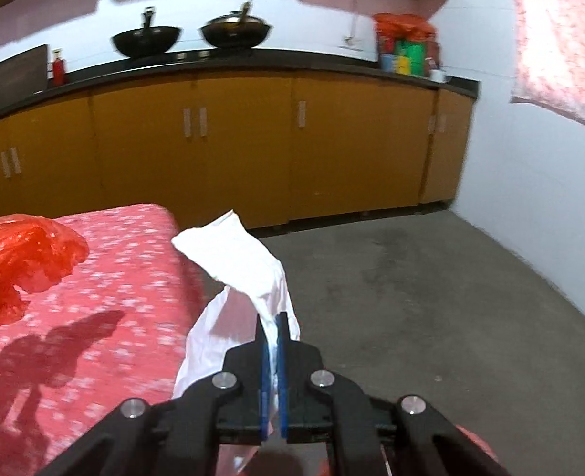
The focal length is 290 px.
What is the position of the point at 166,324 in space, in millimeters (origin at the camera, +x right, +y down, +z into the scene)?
(-112, 76, 236)

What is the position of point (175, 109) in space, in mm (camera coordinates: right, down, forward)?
(-406, -460, 911)

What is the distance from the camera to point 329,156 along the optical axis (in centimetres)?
124.0

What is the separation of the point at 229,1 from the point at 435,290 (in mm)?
1732

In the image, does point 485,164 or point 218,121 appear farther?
point 485,164

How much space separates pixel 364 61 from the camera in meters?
1.613

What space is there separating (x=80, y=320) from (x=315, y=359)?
25.0cm

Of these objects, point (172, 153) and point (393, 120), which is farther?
point (393, 120)

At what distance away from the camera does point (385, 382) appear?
721 mm

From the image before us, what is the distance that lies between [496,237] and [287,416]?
1844 millimetres

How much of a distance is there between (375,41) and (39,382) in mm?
2139

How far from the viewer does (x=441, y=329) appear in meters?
0.887

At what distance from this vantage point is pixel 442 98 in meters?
1.284

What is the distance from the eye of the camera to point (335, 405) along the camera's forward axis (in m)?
0.067

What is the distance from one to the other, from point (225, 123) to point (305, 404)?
1.078 m

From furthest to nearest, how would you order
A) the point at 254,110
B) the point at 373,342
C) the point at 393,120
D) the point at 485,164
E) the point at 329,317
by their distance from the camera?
the point at 485,164, the point at 393,120, the point at 254,110, the point at 329,317, the point at 373,342

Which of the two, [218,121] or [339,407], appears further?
[218,121]

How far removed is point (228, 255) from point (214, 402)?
0.074m

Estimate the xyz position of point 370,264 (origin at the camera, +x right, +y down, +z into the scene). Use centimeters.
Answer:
(32.7, 10.7, 120.2)

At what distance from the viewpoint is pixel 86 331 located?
211 mm

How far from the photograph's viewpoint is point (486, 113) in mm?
1329

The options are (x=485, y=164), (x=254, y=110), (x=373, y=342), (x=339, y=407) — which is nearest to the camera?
(x=339, y=407)

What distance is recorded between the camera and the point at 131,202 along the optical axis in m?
1.002
